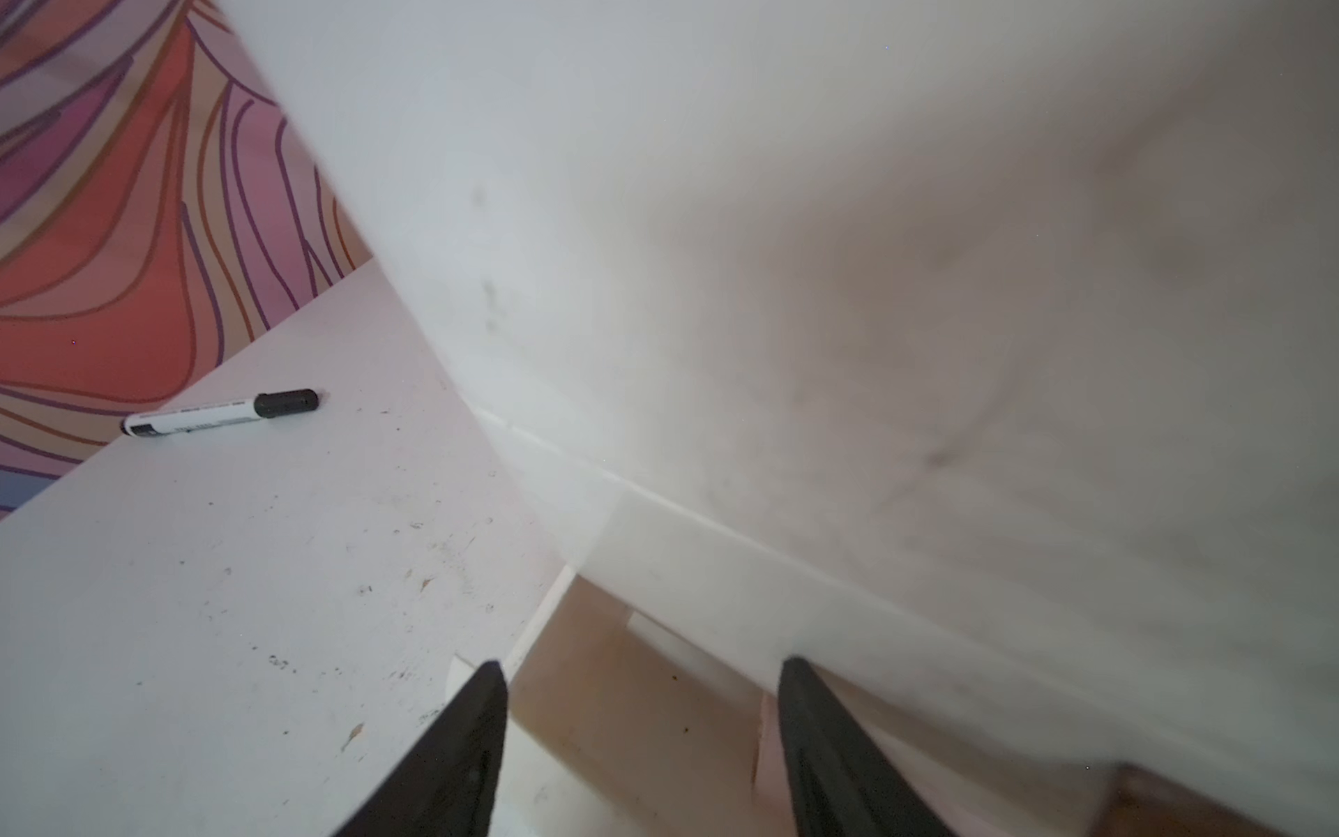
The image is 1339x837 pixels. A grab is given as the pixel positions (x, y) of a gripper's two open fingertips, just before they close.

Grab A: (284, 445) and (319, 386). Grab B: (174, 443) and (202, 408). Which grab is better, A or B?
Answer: B

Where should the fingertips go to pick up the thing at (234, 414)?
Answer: [[201, 451], [251, 390]]

